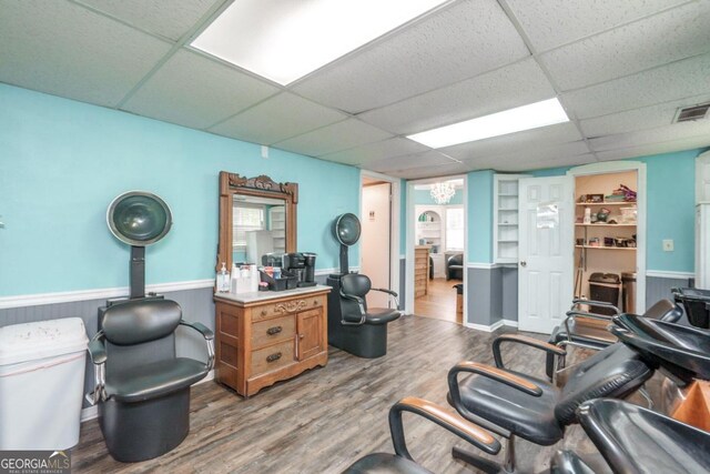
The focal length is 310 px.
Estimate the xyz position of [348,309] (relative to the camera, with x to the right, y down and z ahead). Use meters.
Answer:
(-0.07, 0.82, 3.57)

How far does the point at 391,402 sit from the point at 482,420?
3.19ft

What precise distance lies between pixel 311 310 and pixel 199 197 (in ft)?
4.93

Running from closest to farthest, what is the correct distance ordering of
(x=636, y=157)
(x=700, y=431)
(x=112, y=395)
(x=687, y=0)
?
(x=700, y=431) → (x=687, y=0) → (x=112, y=395) → (x=636, y=157)

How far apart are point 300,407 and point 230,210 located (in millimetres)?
1861

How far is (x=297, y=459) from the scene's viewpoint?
1915 millimetres

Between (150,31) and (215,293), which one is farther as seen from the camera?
(215,293)

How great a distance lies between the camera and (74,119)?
2.28 meters

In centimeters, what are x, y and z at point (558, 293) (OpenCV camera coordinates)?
(280, 78, 432)

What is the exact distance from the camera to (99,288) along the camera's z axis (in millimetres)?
2369

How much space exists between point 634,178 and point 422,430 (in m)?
5.69

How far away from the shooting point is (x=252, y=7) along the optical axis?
4.55 feet

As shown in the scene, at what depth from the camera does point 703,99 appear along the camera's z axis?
2.21 meters

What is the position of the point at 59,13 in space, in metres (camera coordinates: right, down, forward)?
(-1.31, -0.99, 1.39)

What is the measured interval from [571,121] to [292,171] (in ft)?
9.09

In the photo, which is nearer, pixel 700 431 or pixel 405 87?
pixel 700 431

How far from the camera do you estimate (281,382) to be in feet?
9.43

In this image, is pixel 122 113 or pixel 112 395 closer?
pixel 112 395

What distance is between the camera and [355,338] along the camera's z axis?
3562 mm

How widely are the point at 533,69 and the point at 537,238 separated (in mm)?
3212

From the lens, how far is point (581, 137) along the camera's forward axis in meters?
3.05

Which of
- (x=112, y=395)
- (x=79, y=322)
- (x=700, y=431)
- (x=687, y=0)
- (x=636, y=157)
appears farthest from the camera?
(x=636, y=157)

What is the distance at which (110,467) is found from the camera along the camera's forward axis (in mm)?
1812
